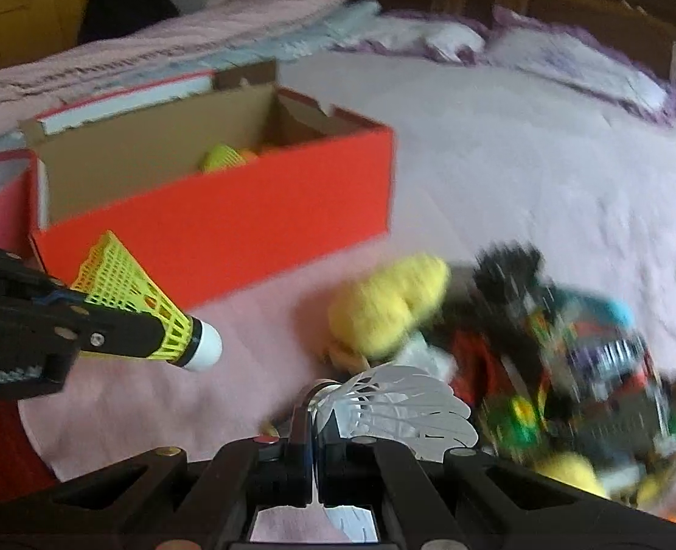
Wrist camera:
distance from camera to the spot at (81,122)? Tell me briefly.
Somewhere near 63.3 centimeters.
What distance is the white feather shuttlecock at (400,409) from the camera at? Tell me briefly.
Around 14.3 centimeters.
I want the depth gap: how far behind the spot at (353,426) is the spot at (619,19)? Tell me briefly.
It's 116.3 centimeters deeper.
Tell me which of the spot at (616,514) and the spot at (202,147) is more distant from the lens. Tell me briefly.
The spot at (202,147) lies farther out.
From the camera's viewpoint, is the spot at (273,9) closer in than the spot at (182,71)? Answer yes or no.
no
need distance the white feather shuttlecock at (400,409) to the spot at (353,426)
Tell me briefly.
My estimate is 1.7 centimeters.
